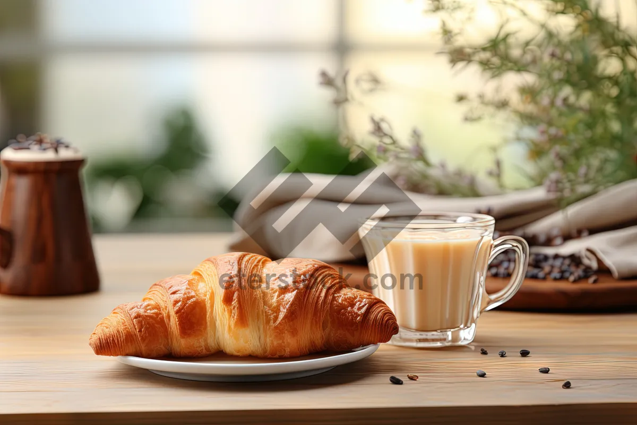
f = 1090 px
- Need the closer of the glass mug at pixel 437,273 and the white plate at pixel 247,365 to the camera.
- the white plate
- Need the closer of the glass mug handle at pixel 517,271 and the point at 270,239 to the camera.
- the glass mug handle at pixel 517,271
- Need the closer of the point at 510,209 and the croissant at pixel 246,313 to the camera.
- the croissant at pixel 246,313
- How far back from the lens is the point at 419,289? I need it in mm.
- 634 mm
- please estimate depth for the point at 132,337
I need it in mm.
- 568 mm
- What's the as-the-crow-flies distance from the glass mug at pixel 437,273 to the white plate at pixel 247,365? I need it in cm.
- 14.3 cm
